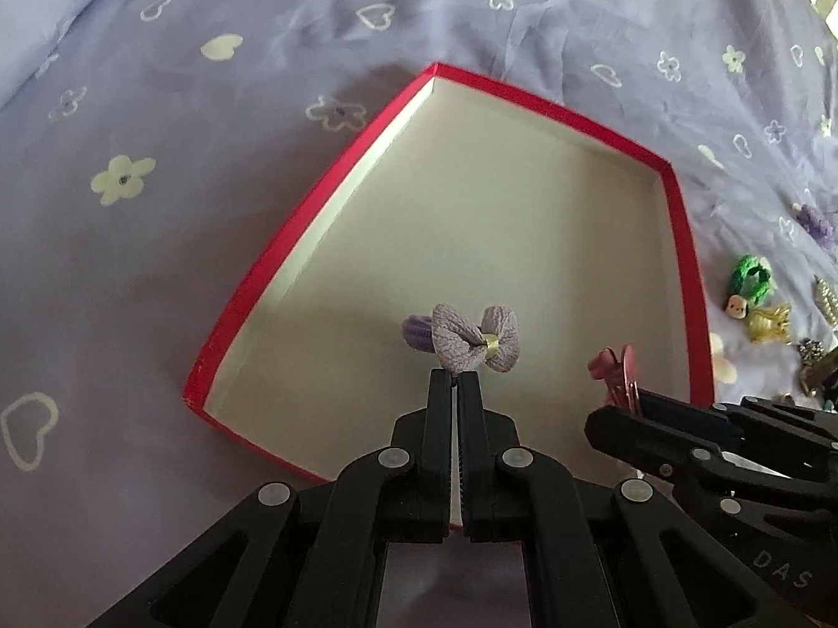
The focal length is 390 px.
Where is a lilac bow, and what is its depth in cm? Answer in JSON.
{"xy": [463, 345], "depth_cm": 13.0}
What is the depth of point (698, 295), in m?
0.193
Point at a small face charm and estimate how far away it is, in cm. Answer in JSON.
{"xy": [735, 305], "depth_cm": 22.3}
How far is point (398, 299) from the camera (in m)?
0.174
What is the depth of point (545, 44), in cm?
34.0
